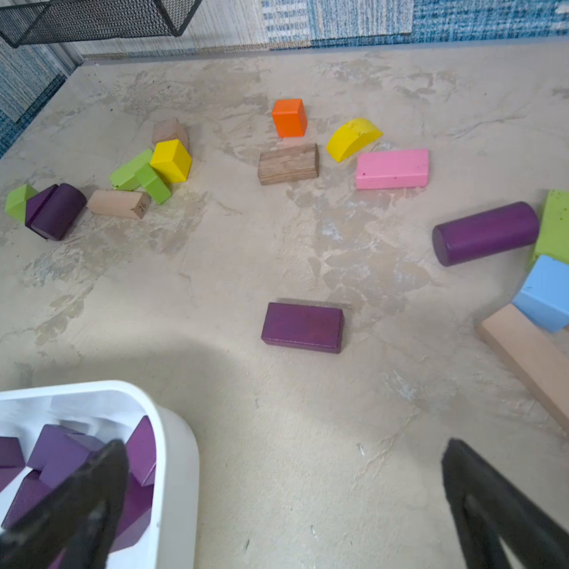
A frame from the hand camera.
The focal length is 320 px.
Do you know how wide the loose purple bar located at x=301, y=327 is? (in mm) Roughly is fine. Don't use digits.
thirty-four millimetres
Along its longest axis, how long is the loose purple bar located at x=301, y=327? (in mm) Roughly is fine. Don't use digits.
sixty-one millimetres
